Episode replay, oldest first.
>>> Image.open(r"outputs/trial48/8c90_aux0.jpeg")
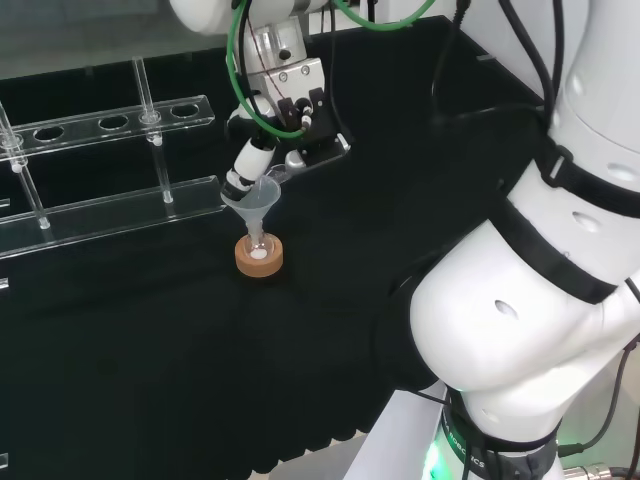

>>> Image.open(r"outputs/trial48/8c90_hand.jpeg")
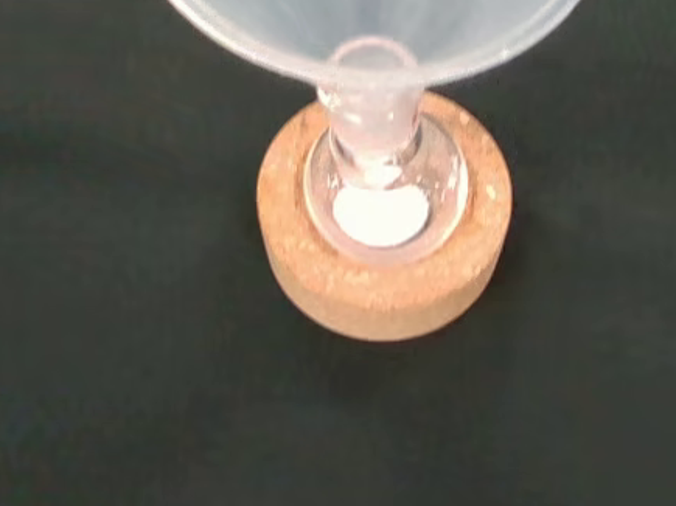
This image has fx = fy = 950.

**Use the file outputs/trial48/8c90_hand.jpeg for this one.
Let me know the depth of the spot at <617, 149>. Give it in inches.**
13.0

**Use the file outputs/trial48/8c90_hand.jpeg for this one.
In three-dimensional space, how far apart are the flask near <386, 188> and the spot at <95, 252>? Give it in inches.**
4.0

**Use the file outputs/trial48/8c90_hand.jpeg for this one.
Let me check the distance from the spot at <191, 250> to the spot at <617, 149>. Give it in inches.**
6.0

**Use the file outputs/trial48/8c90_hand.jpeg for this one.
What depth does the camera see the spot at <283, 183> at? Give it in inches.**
11.6

